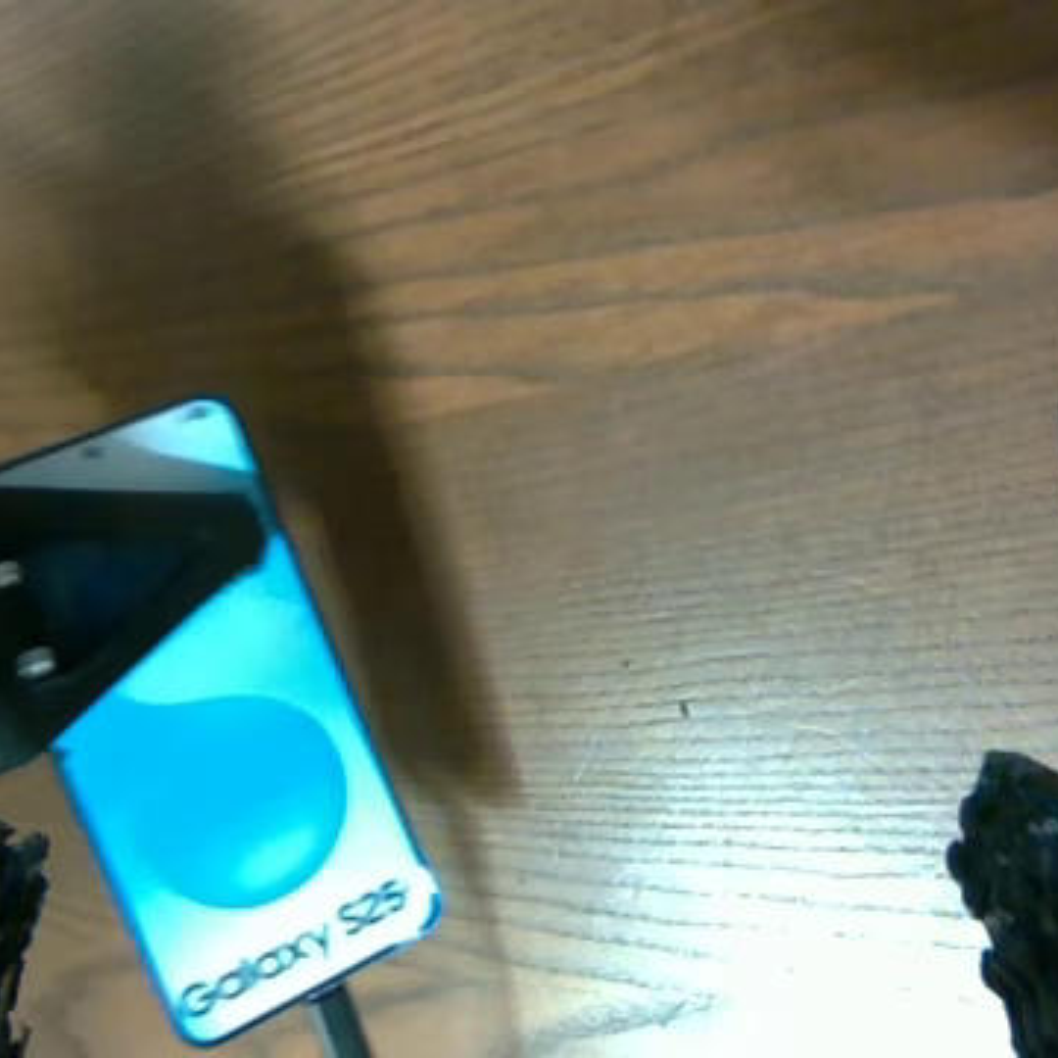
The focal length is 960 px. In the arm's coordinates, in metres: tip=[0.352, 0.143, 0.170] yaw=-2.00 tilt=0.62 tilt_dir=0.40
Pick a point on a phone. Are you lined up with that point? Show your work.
Phone: pixel (271, 880)
Spot straight below the gripper: (772, 644)
Error right in the image ≈ -0.114 m
Error up in the image ≈ -0.061 m
Image right, in the arm's axes = (cos(yaw), sin(yaw)) = (cos(-2.00), sin(-2.00)) = (-0.416, -0.909)
Image up, in the arm's axes = (-sin(yaw), cos(yaw)) = (0.909, -0.416)
Move = error right × image right + error up × image up = -0.114 × (-0.416, -0.909) + (-0.061) × (0.909, -0.416) = (-0.008, 0.129) m
Goal = tip + move = (0.352, 0.143) + (-0.008, 0.129) = (0.344, 0.272) m
Length of the move = √((-0.008)² + 0.129²) = 0.129 m
Lined up (within 0.02 m)? 0.129 ≥ 0.02, so no
